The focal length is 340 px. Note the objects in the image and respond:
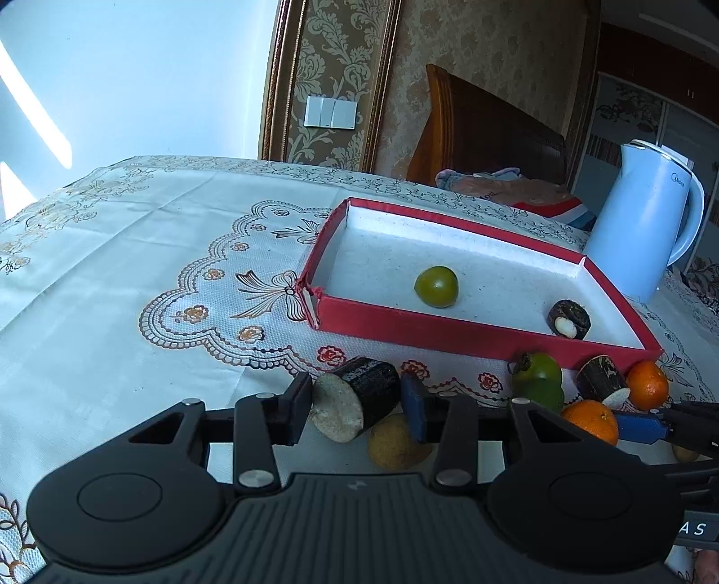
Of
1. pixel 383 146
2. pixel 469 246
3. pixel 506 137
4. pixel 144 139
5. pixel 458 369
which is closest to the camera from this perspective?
pixel 458 369

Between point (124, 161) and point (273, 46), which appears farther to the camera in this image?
point (273, 46)

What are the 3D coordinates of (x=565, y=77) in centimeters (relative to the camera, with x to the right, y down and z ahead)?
(158.0, -167.7, 176.7)

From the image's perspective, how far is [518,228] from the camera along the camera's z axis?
512 mm

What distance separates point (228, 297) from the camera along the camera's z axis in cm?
23.6

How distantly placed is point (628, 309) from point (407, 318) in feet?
0.88

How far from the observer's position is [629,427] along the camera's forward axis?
158 millimetres

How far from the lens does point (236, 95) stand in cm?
70.8

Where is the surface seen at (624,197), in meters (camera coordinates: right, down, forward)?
(0.396, -0.150, 0.362)

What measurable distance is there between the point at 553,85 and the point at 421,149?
61.95 inches

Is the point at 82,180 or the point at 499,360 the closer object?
the point at 499,360

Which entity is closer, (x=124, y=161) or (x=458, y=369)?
(x=458, y=369)

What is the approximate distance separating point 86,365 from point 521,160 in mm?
1985

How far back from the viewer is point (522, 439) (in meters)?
0.07

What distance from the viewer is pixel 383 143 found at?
1115 mm

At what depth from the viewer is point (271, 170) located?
55.1 cm

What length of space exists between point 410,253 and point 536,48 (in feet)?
6.73

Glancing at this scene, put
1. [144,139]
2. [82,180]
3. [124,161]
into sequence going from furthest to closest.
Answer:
1. [144,139]
2. [124,161]
3. [82,180]

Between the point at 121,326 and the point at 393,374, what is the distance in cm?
18.0

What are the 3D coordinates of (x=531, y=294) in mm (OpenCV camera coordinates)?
(180, -4, 313)

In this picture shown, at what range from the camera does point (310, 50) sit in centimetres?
71.6

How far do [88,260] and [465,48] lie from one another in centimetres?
152.0

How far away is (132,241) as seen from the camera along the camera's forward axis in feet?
0.91
